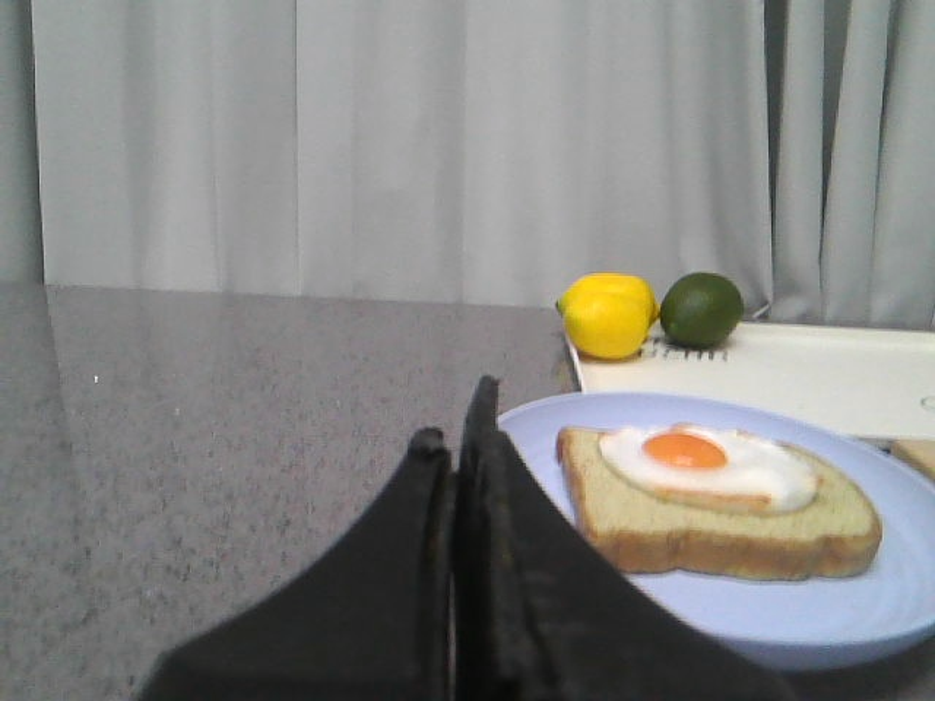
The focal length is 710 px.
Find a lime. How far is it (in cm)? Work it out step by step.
Location: (703, 307)
Opposite edges: (662, 303), (742, 317)
Size in pixels = √((742 - 662)² + (317 - 303)²) = 81 px
Physical size ≈ 7.0 cm
Depth = focal length × physical size / size in pixels = 710 × 7.0 / 81 = 61.4 cm
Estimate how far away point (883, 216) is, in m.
0.771
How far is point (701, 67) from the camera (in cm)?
73.6
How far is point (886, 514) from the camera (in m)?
0.353
